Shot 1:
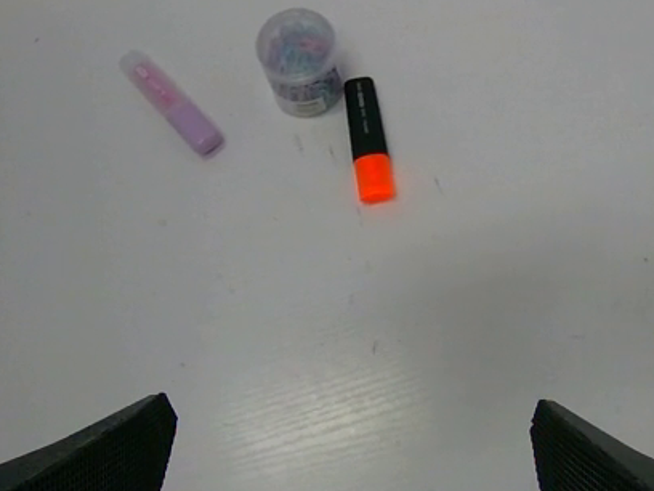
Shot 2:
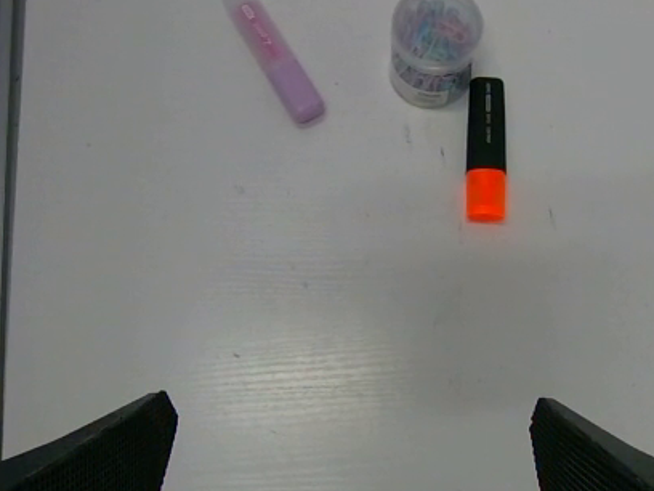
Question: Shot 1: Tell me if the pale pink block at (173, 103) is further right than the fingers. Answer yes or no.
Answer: No

